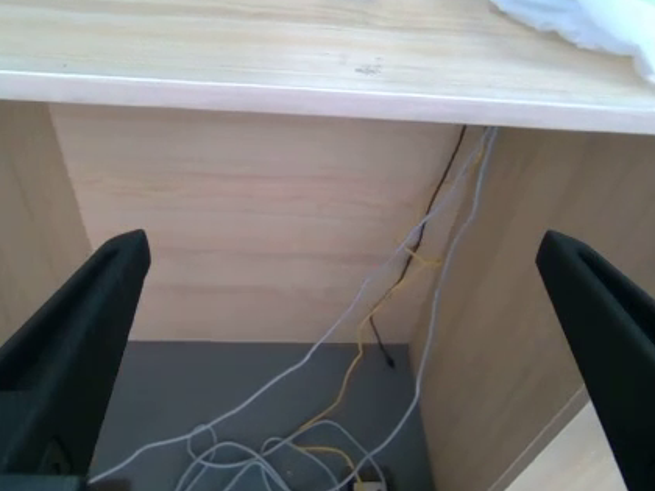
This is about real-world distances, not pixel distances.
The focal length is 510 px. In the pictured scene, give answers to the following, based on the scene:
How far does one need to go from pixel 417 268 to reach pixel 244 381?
1.615ft

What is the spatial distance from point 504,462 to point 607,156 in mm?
501

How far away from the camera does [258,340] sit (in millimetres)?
1309

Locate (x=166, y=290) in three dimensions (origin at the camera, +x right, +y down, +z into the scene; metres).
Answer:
(-0.368, 0.104, 1.163)

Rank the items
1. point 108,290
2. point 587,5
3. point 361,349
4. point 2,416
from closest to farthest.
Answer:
point 2,416, point 108,290, point 587,5, point 361,349

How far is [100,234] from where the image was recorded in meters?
1.034

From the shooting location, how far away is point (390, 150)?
3.078 feet

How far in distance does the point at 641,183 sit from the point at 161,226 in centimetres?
81.7

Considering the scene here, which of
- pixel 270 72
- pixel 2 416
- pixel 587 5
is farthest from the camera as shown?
pixel 587 5

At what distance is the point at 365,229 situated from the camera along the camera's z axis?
1065 mm

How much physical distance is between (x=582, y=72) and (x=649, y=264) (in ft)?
0.942

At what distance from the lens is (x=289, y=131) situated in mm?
899

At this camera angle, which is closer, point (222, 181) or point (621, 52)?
point (621, 52)

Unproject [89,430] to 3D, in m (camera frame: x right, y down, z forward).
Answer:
(-0.046, 0.036, 0.096)

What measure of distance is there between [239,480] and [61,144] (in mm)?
757

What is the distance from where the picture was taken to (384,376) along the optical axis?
1269mm

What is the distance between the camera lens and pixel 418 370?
48.71 inches

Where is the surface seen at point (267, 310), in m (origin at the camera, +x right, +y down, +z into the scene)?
(-0.144, 0.158, 1.232)

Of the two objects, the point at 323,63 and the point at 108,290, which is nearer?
the point at 108,290

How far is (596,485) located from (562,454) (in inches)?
6.18

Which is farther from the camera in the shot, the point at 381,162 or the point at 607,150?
the point at 381,162

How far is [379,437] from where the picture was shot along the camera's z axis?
1169 mm

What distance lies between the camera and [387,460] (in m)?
1.136
